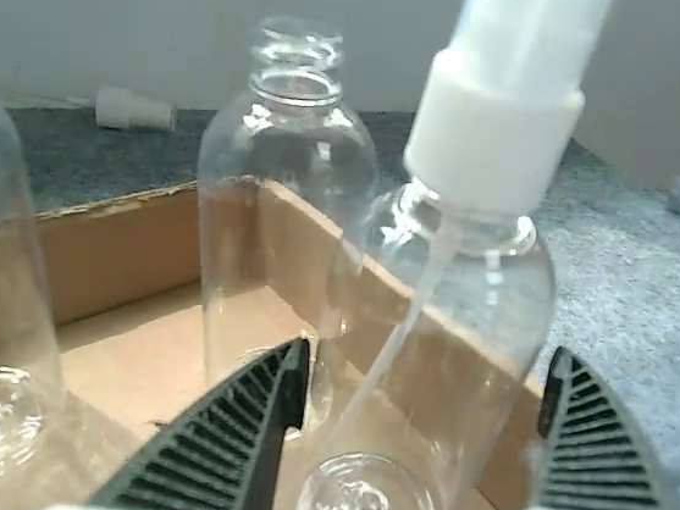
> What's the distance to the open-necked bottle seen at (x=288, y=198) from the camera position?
about 12.7cm
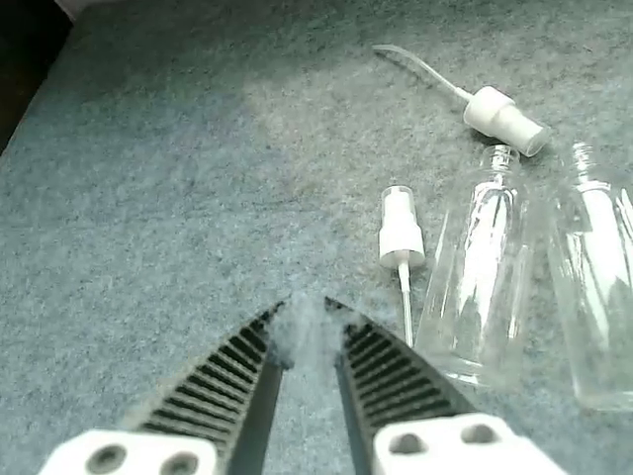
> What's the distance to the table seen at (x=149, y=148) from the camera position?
about 37.2cm
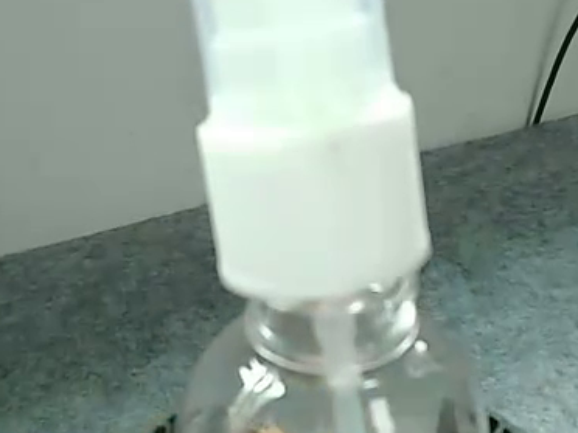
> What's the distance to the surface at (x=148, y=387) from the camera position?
about 24.7cm
